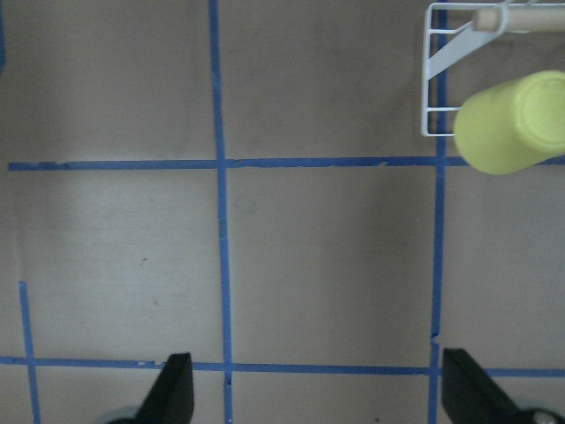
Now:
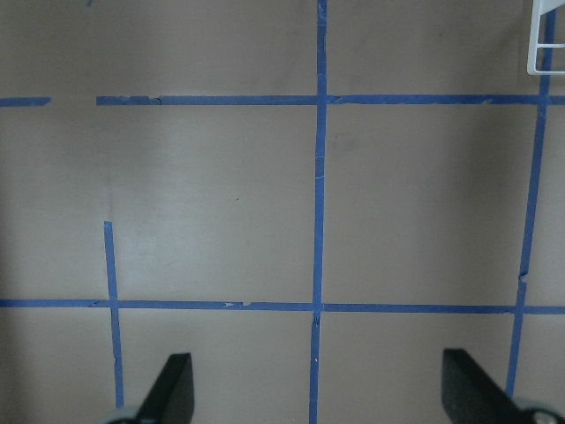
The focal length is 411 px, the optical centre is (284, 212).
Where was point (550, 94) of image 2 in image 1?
[447, 155]
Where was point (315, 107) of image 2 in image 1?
[216, 170]
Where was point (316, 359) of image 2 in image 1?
[230, 420]
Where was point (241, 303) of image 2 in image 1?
[153, 362]
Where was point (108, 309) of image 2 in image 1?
[25, 366]
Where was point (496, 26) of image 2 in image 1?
[389, 90]
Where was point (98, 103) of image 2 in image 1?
[9, 169]
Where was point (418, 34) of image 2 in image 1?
[311, 99]
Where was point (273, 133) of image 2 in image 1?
[176, 196]
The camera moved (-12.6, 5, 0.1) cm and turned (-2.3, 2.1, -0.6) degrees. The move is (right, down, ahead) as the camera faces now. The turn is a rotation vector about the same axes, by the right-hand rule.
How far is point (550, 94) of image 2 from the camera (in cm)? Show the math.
In image 1: (447, 155)
Lens distortion: small
Without the rotation = (447, 155) rotated by (2.3, -2.1, 0.6) degrees = (431, 141)
Shift in x = 431 - 550 = -119 px
Pixels from centre = 431 - 284 = 147 px
Depth = (focal length * move right - pixels from centre * move ahead) / shift = (411 * (-12.6) - 147 * 0.1) / (-119) = (-5178.6 - 14.7) / (-119) = -5193.3 / (-119) = 43.6 cm
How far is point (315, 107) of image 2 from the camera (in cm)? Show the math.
In image 1: (216, 170)
Lens distortion: small
Without the rotation = (216, 170) rotated by (2.3, -2.1, 0.6) degrees = (201, 152)
Shift in x = 201 - 315 = -114 px
Pixels from centre = 201 - 284 = -83 px
Depth = (focal length * move right - pixels from centre * move ahead) / shift = (411 * (-12.6) - (-83) * 0.1) / (-114) = (-5178.6 - (-8.3)) / (-114) = -5170.3 / (-114) = 45.4 cm
